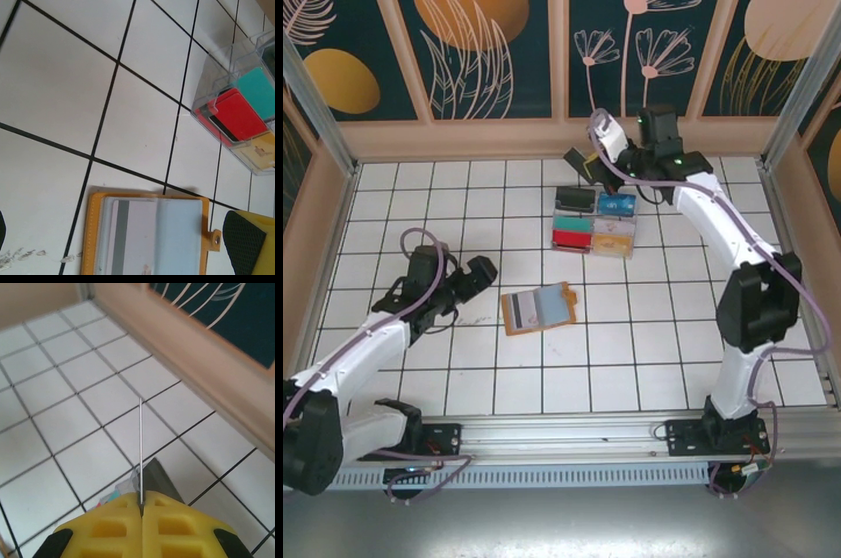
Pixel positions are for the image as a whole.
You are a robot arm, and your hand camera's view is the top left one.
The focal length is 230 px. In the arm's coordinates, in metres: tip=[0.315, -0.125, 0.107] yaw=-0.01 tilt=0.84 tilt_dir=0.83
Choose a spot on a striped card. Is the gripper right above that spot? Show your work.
Striped card: pixel (134, 232)
Spot straight below the gripper: (35, 196)
Offset right in the image ~ 0.089 m
Offset up in the image ~ -0.039 m
Image right, in the arm's axes = (cos(yaw), sin(yaw)) = (cos(-0.01), sin(-0.01)) = (1.000, -0.010)
Image up, in the arm's axes = (-sin(yaw), cos(yaw)) = (0.010, 1.000)
Move = offset right * image right + offset up * image up = 0.089 * (1.000, -0.010) + (-0.039) * (0.010, 1.000) = (0.089, -0.040) m
Target = tip + move = (0.315, -0.125) + (0.089, -0.040) = (0.404, -0.165) m
Length of the move = sqrt(0.089**2 + (-0.040)**2) = 0.098 m
Lined up (within 0.02 m)? 0.098 >= 0.02, so no
